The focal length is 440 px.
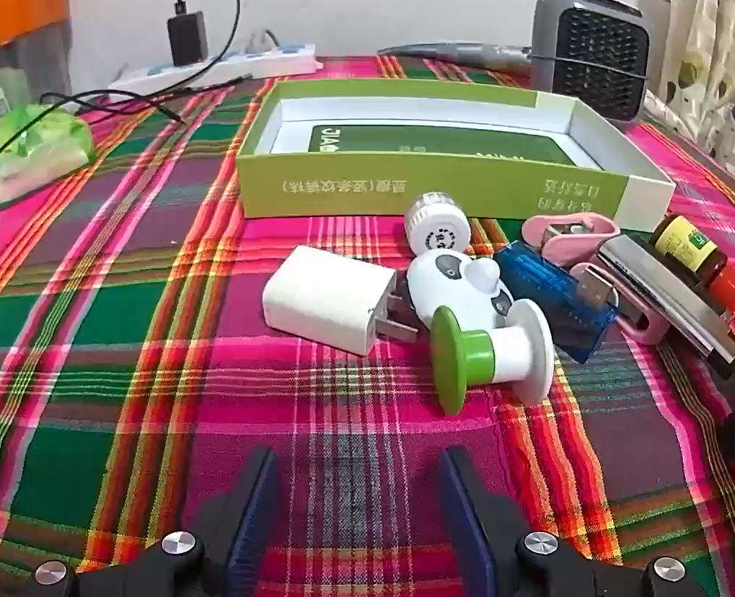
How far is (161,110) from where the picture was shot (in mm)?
384

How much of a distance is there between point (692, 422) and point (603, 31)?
0.34 metres

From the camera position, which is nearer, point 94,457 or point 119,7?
point 94,457

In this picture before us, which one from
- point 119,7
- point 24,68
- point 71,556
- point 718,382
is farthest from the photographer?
point 119,7

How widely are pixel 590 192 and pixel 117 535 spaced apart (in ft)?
0.84

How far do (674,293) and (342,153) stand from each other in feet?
0.51

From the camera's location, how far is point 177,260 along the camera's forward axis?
19.5 cm

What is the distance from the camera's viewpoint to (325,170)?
0.20 meters

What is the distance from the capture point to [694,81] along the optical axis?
20.42 inches

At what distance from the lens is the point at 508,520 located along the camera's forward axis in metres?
0.08

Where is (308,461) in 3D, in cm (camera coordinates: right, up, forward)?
(-1.7, -4.8, 12.4)

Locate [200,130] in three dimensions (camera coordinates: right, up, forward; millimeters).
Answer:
(-132, 138, 322)

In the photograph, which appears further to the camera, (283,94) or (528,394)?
(283,94)

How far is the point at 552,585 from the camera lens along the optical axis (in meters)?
0.06

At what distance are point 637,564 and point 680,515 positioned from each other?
26 mm

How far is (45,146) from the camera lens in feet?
0.84

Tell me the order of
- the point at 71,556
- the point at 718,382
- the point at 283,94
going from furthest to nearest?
the point at 283,94
the point at 718,382
the point at 71,556

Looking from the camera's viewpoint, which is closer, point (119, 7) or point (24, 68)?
point (24, 68)

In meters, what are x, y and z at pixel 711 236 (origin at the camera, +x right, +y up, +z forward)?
(0.233, 0.049, 0.234)

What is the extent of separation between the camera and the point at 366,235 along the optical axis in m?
0.21

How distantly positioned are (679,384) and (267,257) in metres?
0.18

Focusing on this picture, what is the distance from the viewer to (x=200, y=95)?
419mm

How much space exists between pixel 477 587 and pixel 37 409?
16.1cm
